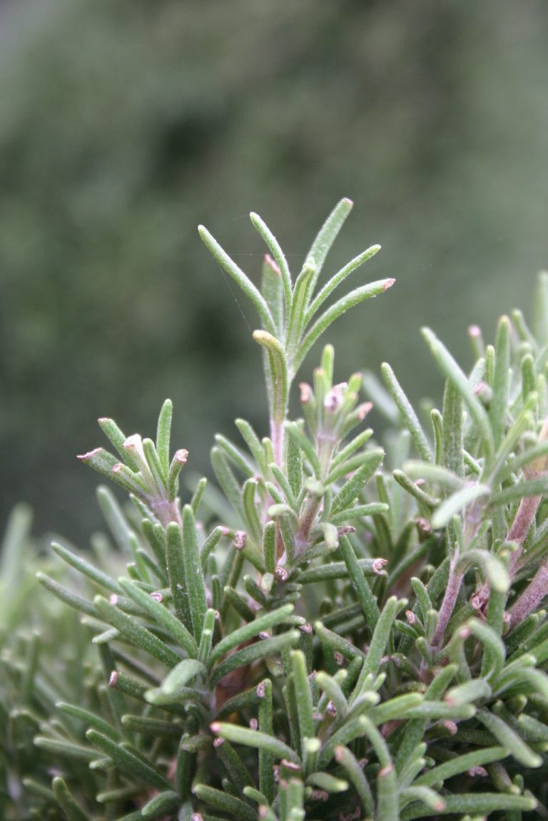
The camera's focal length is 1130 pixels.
**Question:** Work out how long the green needle-like leaf at [462, 388] is. Tell me briefly.
**Answer:** Around 2.2 centimeters long.

**Question:** What's the actual width across the reddish-brown stem at [448, 601]? Tell me briefly.
**Answer:** Probably around 0.2 centimeters.

**Question:** Which of these is closer to the viewer: the green needle-like leaf at [462, 388] or the tall central sprig? Tell me briefly.
**Answer:** That would be the green needle-like leaf.

**Question:** How wide does the tall central sprig measure? Tell me briefly.
**Answer:** Approximately 3.2 centimeters.

**Question:** Please compute the straight-line distance between the reddish-brown stem at [448, 601] and the green needle-like leaf at [462, 388]. Tell me briefly.
**Answer:** Estimated: 3.9 centimeters.

